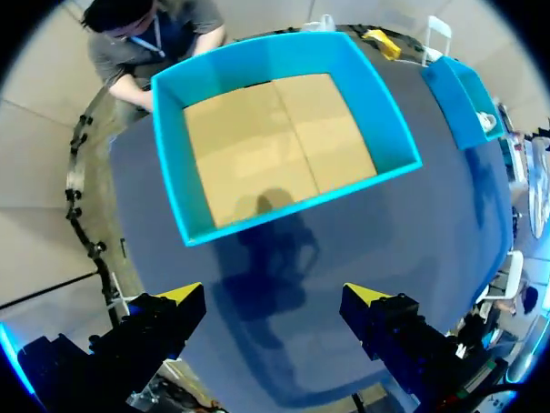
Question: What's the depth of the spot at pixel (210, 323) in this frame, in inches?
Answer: The spot at pixel (210, 323) sits 14.0 in from the camera.

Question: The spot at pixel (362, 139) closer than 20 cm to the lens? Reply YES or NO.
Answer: NO

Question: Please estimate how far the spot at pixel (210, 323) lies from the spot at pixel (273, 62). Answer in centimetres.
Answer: In the real scene, the spot at pixel (210, 323) and the spot at pixel (273, 62) are separated by 56.9 cm, point to point.

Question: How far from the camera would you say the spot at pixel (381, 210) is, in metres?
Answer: The estimated depth of the spot at pixel (381, 210) from the camera is 0.378 m.

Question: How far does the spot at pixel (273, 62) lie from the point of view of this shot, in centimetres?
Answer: The depth of the spot at pixel (273, 62) is 30.7 cm.

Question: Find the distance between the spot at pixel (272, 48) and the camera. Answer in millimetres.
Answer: Measured from the camera, the spot at pixel (272, 48) is 266 mm away.

